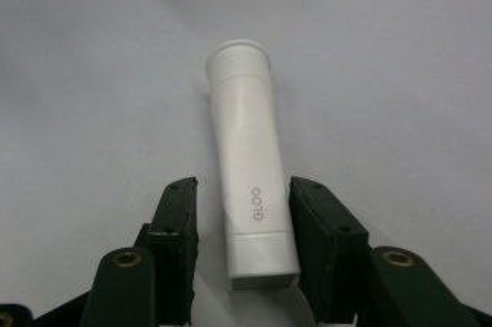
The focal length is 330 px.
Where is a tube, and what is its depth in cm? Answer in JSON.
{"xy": [251, 167], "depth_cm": 10.2}
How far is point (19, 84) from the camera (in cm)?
16.0
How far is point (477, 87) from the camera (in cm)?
14.3
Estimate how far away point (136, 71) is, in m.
0.160
